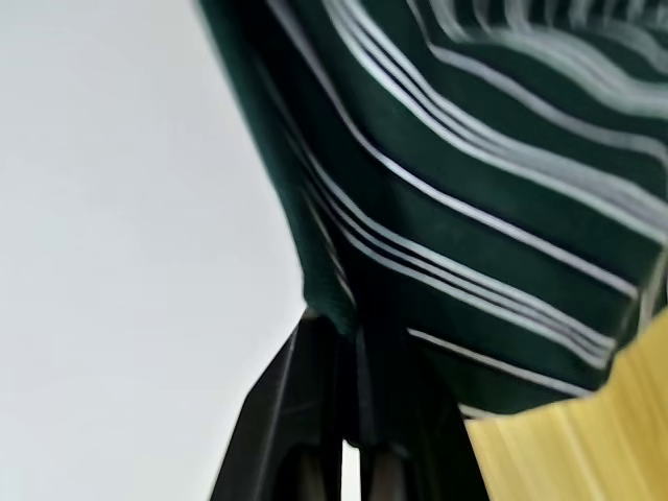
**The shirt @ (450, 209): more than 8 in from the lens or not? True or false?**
False.

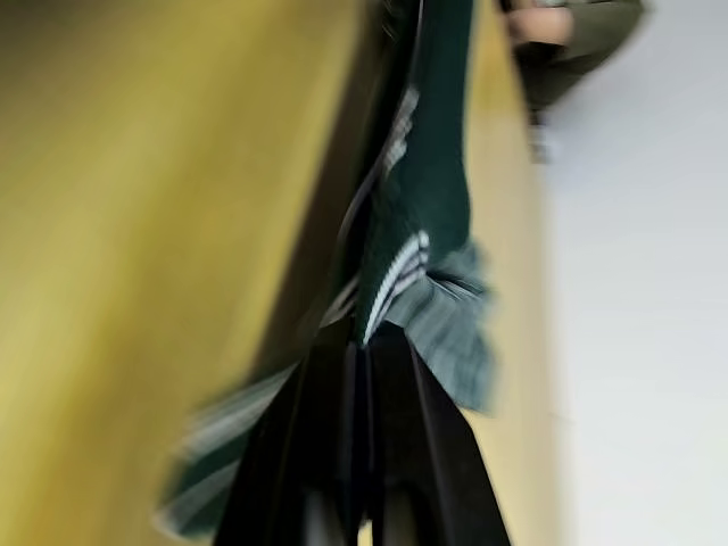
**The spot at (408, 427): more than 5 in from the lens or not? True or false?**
False.

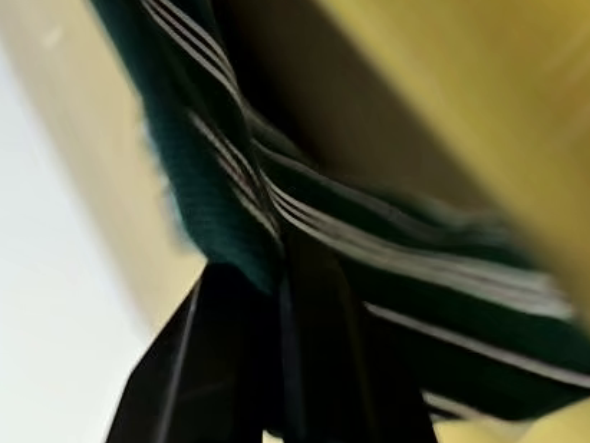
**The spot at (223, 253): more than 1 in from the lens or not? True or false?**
True.

